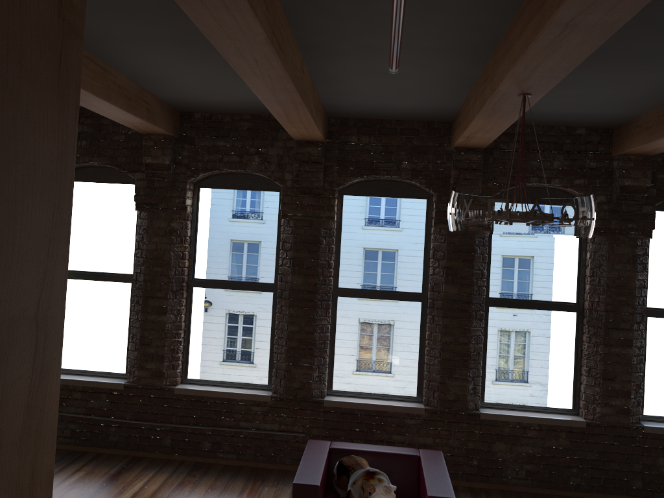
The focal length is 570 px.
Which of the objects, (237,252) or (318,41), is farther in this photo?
(237,252)

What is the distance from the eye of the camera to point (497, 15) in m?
2.88

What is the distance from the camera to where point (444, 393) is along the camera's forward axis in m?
5.40

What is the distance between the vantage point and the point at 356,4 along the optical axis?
112 inches

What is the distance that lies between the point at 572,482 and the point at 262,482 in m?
2.84

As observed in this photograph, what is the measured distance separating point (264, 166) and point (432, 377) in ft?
8.43

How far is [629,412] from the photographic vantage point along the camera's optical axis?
5241mm

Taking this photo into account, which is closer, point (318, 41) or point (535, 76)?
point (535, 76)

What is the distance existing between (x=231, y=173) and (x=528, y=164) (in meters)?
2.88

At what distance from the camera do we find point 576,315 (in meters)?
5.48

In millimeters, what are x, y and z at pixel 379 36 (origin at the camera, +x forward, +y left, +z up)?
(3266, -271, 1056)

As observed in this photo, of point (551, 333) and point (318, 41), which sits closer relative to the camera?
point (318, 41)

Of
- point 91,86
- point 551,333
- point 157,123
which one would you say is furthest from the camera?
point 551,333

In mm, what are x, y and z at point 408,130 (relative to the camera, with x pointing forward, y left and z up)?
(5454, -723, 871)

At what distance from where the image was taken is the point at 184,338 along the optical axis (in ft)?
19.0

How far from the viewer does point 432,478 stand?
4.01 meters

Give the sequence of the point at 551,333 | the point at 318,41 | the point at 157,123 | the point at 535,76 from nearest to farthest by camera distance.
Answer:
the point at 535,76 < the point at 318,41 < the point at 157,123 < the point at 551,333

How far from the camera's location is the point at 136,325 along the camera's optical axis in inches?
224

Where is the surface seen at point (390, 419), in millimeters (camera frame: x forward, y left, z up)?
(5422, -554, -1857)

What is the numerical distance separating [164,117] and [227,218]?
1.18 metres

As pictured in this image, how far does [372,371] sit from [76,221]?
11.1 ft

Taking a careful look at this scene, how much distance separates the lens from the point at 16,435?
36.3 inches

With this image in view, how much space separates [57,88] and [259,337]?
16.2 feet
